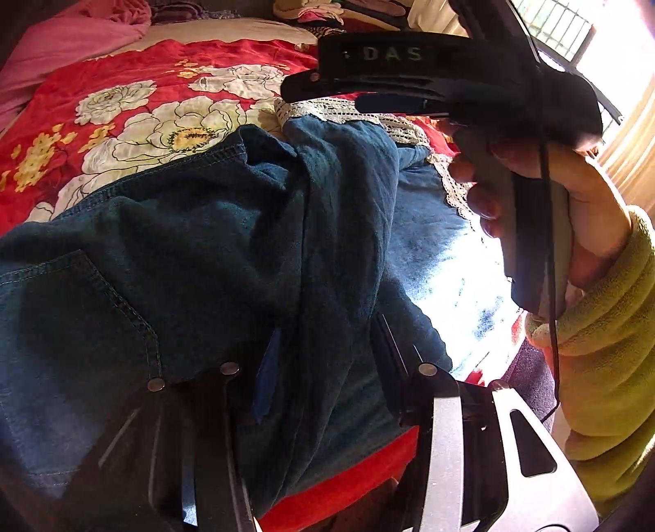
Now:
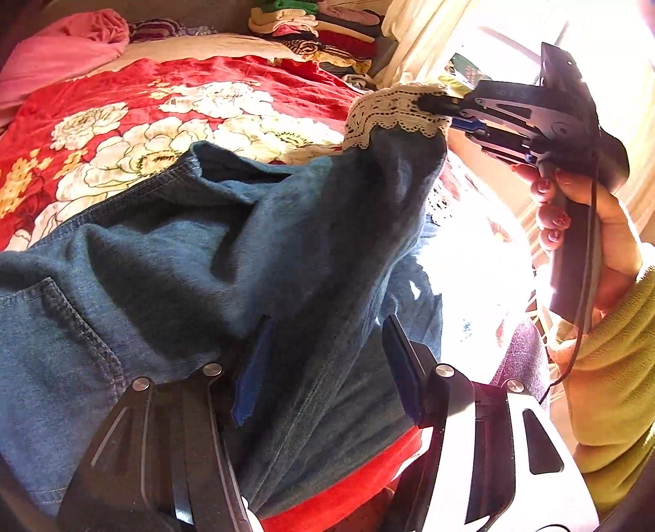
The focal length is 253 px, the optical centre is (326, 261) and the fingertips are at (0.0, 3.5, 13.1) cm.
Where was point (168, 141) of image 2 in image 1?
[199, 119]
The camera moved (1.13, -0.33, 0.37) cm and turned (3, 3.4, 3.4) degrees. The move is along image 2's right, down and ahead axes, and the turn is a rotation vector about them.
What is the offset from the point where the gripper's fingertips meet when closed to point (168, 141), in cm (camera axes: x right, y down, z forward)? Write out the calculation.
In image 1: (199, 119)
Lens distortion: too large to triangulate
Estimated depth ~ 18.6 cm
Right of the camera ~ -15.1 cm
Down from the camera ~ -11.4 cm
From the fingertips = (right, down, depth) - fingertips = (-15.1, -11.4, 18.6) - (0.0, 3.5, 13.1) = (-15.1, -14.9, 5.5) cm
Is that point where the fingertips would close? no
